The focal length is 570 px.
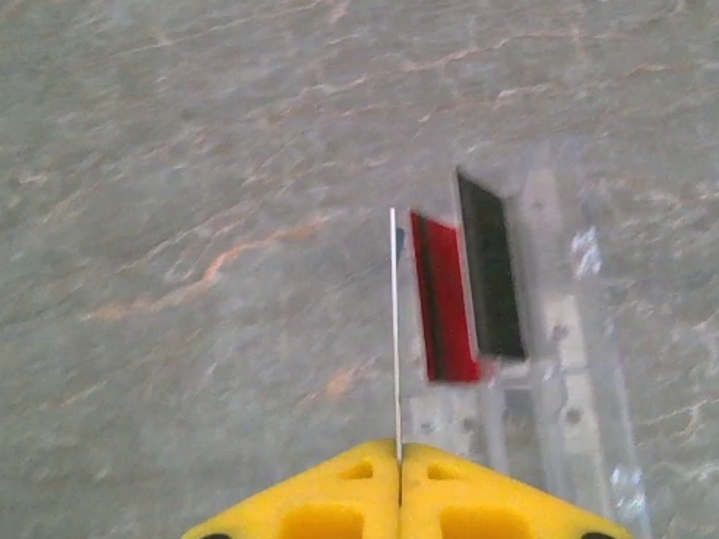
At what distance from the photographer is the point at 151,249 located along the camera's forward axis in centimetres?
39.7

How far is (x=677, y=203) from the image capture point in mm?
315

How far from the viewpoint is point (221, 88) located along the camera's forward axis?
0.415m

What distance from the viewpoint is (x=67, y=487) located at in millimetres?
370

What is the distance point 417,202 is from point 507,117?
0.079 meters

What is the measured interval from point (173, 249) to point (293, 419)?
14.2 cm

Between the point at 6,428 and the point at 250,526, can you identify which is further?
the point at 6,428

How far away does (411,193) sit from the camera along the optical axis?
35.8 cm

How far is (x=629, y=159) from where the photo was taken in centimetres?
32.8

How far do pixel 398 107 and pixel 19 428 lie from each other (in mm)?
325

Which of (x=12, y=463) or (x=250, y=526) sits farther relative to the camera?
(x=12, y=463)

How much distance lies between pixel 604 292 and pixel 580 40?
16.6cm

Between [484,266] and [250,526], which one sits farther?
[484,266]

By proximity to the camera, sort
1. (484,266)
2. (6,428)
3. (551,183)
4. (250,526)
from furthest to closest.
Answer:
1. (6,428)
2. (551,183)
3. (484,266)
4. (250,526)

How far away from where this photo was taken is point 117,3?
0.460 meters

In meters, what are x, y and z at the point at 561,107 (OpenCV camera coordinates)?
(0.127, -0.102, 0.346)

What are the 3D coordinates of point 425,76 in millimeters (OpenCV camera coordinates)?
(45, -129, 375)

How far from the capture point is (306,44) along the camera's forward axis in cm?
40.5

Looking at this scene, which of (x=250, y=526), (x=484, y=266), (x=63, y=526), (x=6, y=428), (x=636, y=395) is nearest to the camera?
(x=250, y=526)

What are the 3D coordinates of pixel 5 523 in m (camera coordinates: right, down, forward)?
(-0.220, 0.158, 0.375)

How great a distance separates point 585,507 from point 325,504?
26.7 centimetres

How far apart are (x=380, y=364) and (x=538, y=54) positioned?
22.2cm

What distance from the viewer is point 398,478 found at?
0.255 feet
